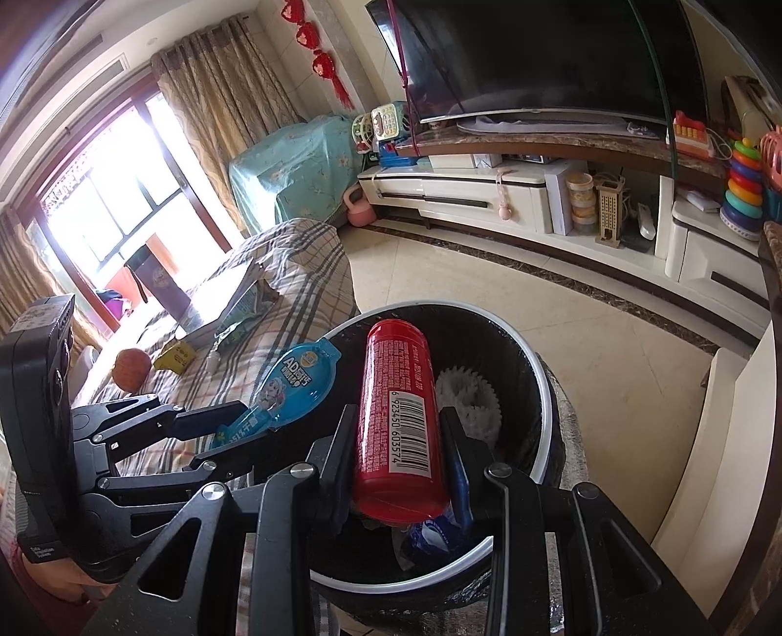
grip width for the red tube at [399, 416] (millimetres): 28
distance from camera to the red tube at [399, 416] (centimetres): 10
